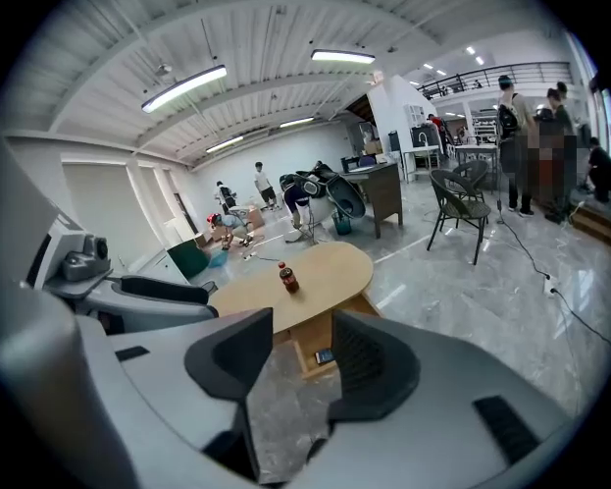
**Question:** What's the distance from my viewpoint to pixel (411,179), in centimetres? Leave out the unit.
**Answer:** 310.8

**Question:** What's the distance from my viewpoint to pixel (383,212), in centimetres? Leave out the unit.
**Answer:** 150.6

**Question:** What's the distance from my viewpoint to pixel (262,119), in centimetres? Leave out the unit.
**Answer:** 345.3

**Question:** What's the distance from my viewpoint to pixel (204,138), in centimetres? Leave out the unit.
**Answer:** 317.1

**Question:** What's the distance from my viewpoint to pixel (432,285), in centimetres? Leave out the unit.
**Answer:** 87.8

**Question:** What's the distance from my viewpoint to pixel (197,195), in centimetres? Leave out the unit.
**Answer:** 437.8

